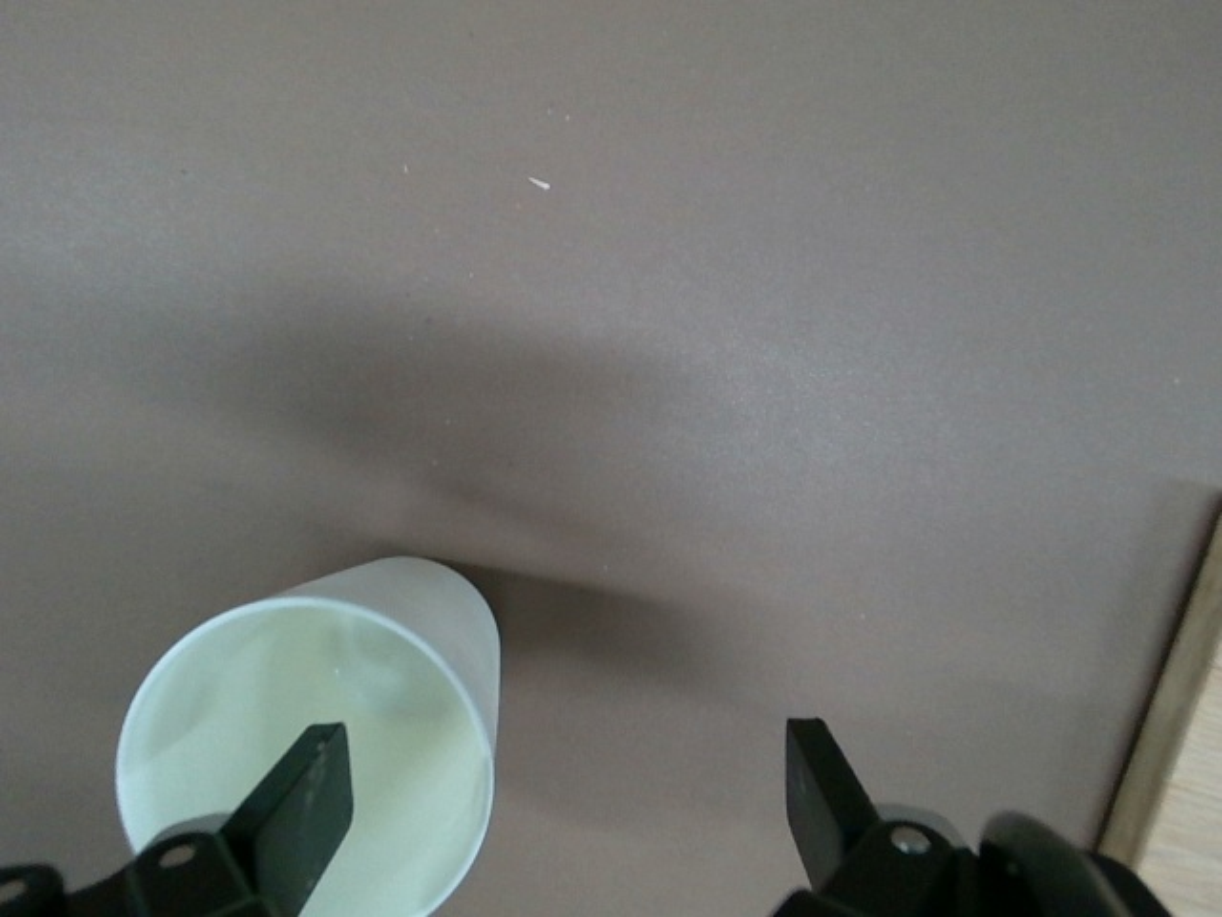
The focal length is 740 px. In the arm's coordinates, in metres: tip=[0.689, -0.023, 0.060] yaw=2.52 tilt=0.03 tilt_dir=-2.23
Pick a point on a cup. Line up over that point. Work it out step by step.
Cup: at (384, 648)
Going straight down, the gripper lands at: (578, 639)
Gap right in the picture: about -0.059 m
Gap up in the picture: about -0.002 m
Picture right, in the arm's axes = (cos(yaw), sin(yaw)) = (cos(2.52), sin(2.52)) = (-0.813, 0.582)
Picture up, in the arm's axes = (-sin(yaw), cos(yaw)) = (-0.582, -0.813)
Move = gap right * picture right + gap up * picture up = -0.059 * (-0.813, 0.582) + (-0.002) * (-0.582, -0.813) = (0.049, -0.033) m
Goal = tip + move = (0.689, -0.023) + (0.049, -0.033) = (0.738, -0.056) m
Length of the move = sqrt(0.049^2 + (-0.033)^2) = 0.059 m
Lined up to begin with (within 0.02 m)? 0.059 >= 0.02, so no
